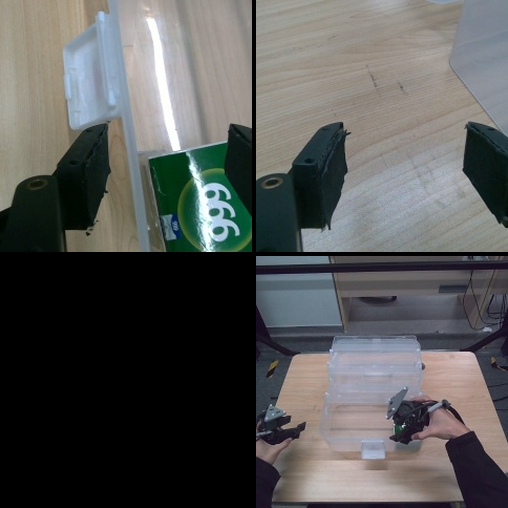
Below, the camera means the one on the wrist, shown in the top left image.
The surface at (223, 188) sits 142mm from the camera.
From where the picture was taken, the white latch at (89, 87) is about 168mm away.
Comparing how far the surface at (193, 121) and the green carton at (212, 209) are from the camera, the nearer is the green carton at (212, 209).
